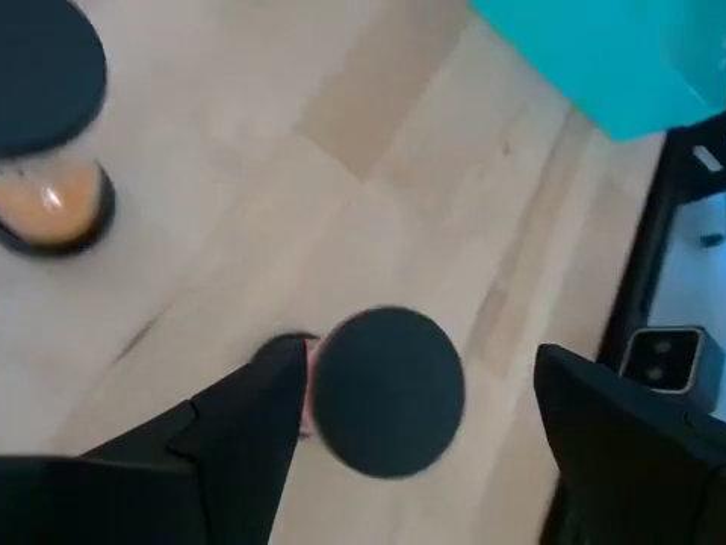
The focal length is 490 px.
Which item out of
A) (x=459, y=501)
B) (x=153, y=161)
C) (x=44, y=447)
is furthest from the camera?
(x=459, y=501)

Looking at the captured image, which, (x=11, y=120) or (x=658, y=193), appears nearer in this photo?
(x=11, y=120)

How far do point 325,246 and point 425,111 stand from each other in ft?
0.357

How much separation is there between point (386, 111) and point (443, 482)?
20.2cm

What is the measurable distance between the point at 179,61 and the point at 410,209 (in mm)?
135

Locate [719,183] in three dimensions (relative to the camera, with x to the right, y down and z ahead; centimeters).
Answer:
(45.3, -11.3, 60.9)

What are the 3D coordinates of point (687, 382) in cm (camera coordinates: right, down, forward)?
(18.1, 6.1, 26.7)

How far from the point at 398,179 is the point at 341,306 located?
8.1 centimetres

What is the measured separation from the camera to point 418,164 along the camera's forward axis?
0.918 ft

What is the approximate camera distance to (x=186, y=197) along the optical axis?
0.219 m

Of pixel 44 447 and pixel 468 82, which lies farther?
pixel 468 82

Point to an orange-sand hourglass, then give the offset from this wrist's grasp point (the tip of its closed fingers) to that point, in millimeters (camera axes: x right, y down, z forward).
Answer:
[38,205], offset (-123, -43, 59)

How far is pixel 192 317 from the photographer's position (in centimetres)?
21.0

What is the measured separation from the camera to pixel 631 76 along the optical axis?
0.304m

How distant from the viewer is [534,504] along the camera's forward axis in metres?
0.271

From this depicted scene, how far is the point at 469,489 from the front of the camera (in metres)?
0.254

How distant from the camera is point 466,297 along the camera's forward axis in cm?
27.7

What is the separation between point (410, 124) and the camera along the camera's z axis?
28.3 centimetres
